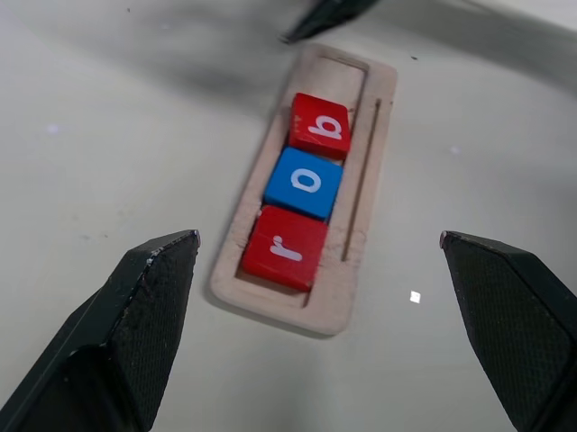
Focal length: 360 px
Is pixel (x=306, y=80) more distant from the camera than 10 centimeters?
Yes

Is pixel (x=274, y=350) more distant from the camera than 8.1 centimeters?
Yes

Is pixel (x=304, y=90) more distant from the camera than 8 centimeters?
Yes

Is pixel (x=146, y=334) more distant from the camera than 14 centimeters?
No

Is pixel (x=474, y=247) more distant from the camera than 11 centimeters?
No

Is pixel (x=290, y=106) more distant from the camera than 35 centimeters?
No

